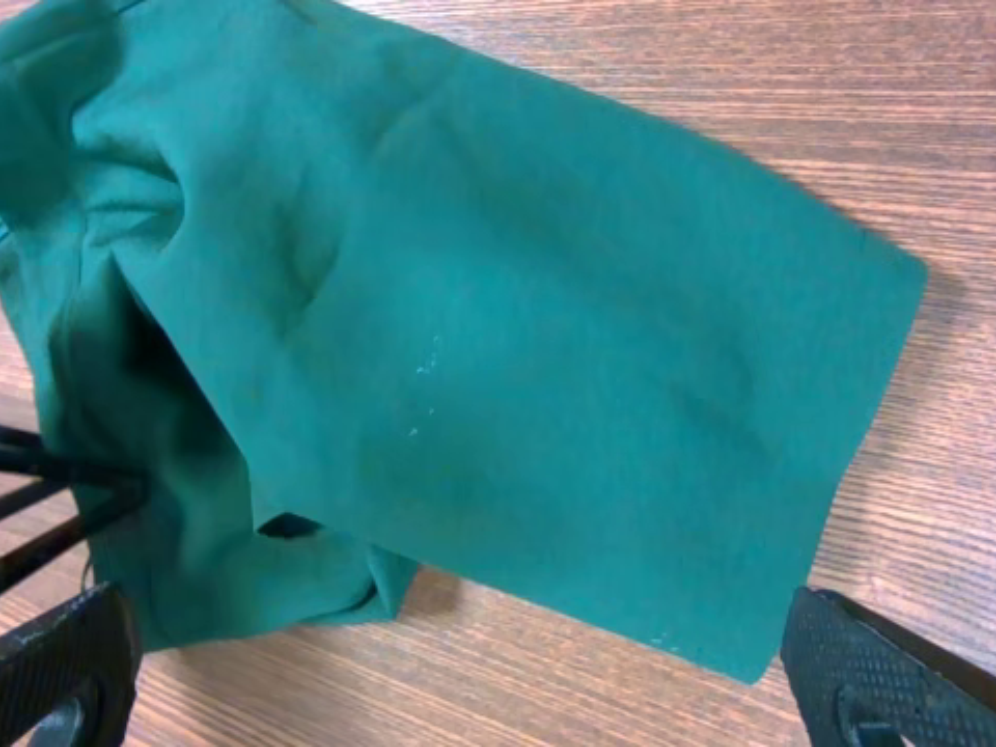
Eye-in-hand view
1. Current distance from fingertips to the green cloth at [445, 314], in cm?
About 17.0 cm.
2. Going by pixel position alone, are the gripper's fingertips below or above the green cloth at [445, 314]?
Below.
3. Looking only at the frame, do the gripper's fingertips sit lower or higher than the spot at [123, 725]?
Higher.
